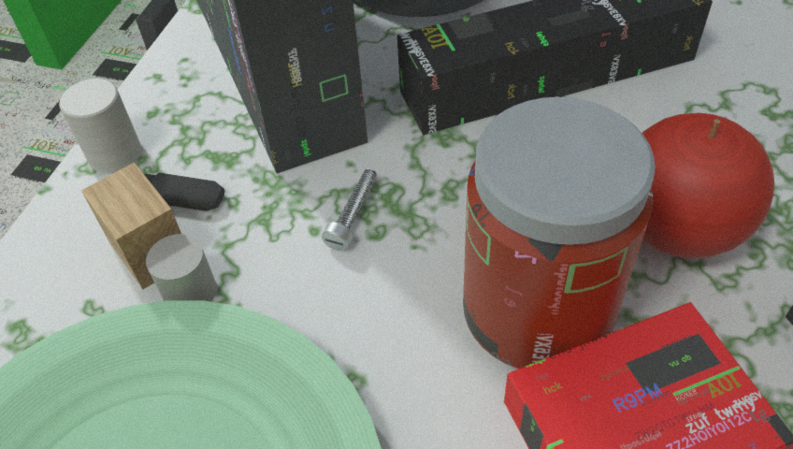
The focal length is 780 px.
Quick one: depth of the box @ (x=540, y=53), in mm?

Looks like 442 millimetres.

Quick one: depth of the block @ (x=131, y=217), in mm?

Looks like 376 millimetres.

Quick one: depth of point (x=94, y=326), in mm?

Looks like 369 millimetres.

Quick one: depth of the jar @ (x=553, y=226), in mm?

Looks like 278 millimetres.

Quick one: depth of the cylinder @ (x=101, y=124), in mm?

Looks like 426 millimetres.

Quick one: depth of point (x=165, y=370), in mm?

Looks like 361 millimetres.

